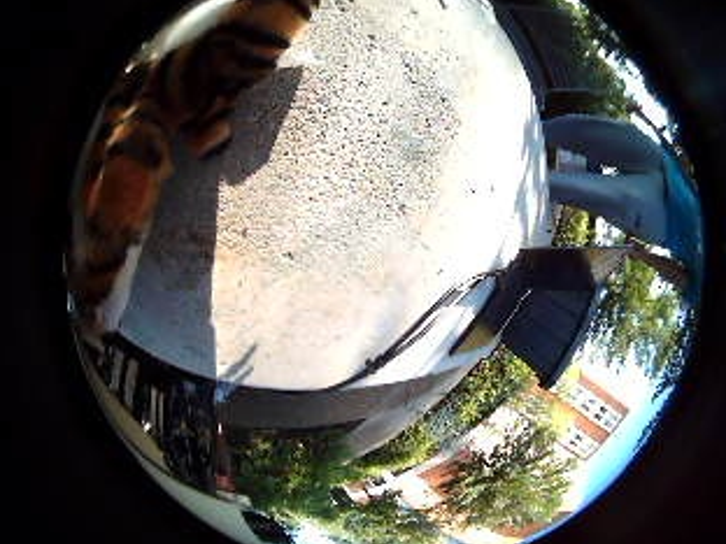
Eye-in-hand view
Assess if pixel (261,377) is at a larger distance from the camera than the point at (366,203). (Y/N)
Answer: Y.
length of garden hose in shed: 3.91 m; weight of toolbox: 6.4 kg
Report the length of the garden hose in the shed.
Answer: 3.91 m
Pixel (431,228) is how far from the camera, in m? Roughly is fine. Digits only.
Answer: 0.13
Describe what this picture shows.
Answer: A round fisheye view of a sunny outdoor scene shows orange and black striped fur beside a pale speckled surface, with trees, a brick building and blue sky at the lower right.
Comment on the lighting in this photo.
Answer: Bright sunlight makes the pale surface look washed out and casts strong shadows.
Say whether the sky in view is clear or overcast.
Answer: The visible sky looks clear and blue.
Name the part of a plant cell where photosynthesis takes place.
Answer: The chloroplast
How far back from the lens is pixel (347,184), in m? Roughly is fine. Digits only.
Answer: 0.09
